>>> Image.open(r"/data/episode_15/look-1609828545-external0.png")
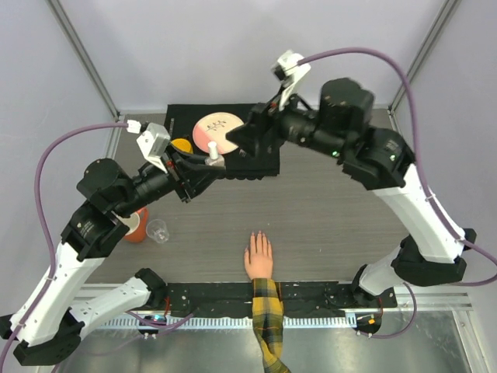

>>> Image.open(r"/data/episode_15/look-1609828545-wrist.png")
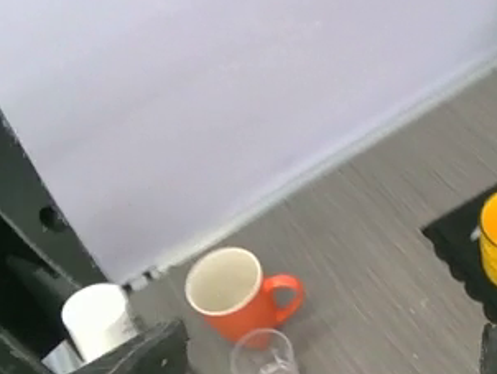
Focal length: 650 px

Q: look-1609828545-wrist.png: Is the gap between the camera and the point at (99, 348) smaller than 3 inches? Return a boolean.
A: false
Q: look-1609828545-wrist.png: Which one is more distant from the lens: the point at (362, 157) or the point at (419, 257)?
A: the point at (362, 157)
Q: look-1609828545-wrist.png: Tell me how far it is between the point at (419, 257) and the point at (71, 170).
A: ~16 inches
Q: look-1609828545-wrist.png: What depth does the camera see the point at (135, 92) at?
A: ~30 inches
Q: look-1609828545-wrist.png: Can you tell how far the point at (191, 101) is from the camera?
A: ~31 inches
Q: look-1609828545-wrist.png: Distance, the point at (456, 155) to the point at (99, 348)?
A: ~28 inches
